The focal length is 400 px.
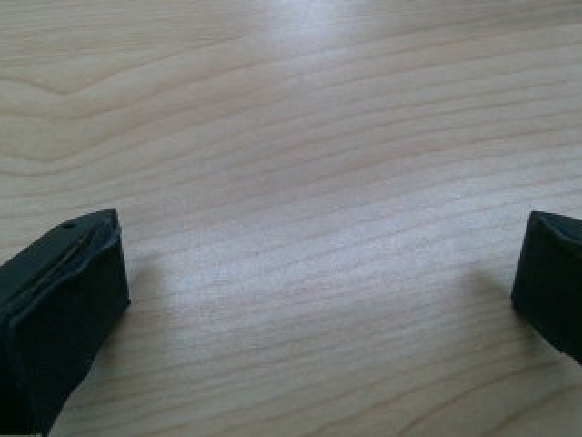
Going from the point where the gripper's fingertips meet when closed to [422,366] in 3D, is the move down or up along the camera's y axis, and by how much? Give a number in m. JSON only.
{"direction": "down", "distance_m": 0.032}

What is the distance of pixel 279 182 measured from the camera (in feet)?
0.361

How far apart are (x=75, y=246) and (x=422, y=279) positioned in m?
0.079

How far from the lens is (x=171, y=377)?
9.0 centimetres

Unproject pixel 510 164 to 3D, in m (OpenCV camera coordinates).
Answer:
(0.062, -0.015, 0.114)

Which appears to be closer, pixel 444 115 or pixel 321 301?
pixel 321 301

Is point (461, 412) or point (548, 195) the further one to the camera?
point (548, 195)

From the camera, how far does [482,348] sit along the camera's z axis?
9.4 centimetres

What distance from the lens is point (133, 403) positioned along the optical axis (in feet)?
0.287

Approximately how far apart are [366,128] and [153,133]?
0.063 m

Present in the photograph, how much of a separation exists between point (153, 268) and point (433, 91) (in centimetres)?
9.8

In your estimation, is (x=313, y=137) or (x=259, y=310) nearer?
(x=259, y=310)

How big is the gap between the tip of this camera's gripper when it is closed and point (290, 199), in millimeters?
10

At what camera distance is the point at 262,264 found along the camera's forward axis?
101 millimetres

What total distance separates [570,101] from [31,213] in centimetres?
16.2

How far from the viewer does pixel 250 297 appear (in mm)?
97

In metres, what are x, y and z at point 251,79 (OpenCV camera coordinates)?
(-0.012, -0.044, 0.125)

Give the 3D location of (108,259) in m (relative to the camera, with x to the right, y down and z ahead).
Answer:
(-0.036, 0.008, 0.076)

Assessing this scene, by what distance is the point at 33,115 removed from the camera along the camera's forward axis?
0.118 metres

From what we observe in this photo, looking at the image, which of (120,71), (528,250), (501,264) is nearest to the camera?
(528,250)

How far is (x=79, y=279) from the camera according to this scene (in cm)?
6.7

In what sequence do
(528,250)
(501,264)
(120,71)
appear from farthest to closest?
(120,71)
(501,264)
(528,250)

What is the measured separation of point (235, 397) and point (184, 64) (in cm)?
10.0

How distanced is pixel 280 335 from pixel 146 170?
5.9 cm

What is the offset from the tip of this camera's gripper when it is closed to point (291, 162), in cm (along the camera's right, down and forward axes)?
(-0.6, -1.8, 0.1)

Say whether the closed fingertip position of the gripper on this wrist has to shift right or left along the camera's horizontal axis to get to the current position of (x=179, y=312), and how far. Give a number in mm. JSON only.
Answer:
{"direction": "left", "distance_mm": 34}

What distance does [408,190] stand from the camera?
11.0 centimetres
